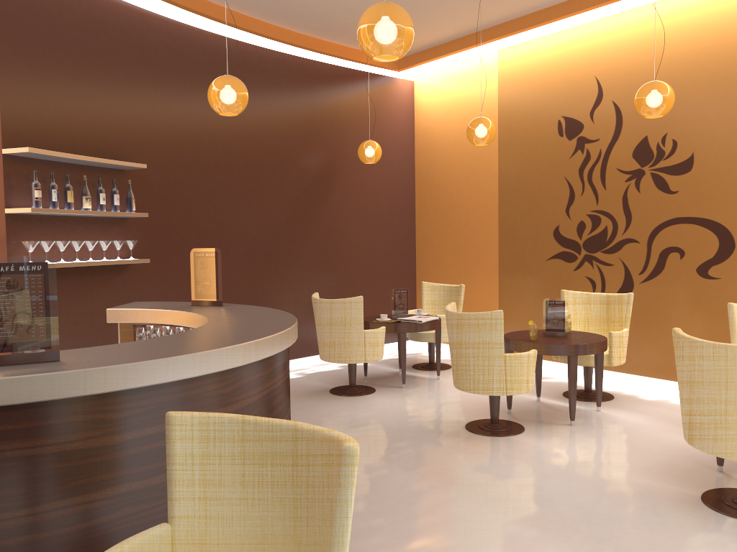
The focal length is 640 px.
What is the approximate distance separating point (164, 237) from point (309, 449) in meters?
4.88

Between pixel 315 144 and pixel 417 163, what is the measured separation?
176cm

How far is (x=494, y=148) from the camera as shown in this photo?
7994 millimetres

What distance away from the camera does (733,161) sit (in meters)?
5.84

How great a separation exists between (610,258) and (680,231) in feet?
2.59

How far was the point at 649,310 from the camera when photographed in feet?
21.4

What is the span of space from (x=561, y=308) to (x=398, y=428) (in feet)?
5.85

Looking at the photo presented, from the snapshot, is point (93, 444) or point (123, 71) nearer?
point (93, 444)

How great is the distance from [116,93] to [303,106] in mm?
2528

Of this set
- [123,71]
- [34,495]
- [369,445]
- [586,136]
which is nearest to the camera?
[34,495]

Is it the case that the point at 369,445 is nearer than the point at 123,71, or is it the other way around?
the point at 369,445

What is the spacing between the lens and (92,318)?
5.63 m

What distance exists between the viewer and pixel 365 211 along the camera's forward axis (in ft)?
28.2

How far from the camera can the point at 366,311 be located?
866 cm

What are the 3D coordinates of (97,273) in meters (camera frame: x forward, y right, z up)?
(5.67, -2.41, 0.02)

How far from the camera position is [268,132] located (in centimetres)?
746

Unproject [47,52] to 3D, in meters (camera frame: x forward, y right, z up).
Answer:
(5.17, -2.60, 1.81)

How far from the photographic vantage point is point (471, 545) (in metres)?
3.24

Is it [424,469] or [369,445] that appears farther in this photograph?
[369,445]

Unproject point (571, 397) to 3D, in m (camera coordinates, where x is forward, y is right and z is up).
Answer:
(5.24, 1.66, -0.99)

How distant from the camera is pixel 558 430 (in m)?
5.15

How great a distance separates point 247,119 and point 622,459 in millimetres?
5196

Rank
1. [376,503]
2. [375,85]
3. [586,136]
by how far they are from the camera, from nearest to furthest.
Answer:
[376,503] → [586,136] → [375,85]
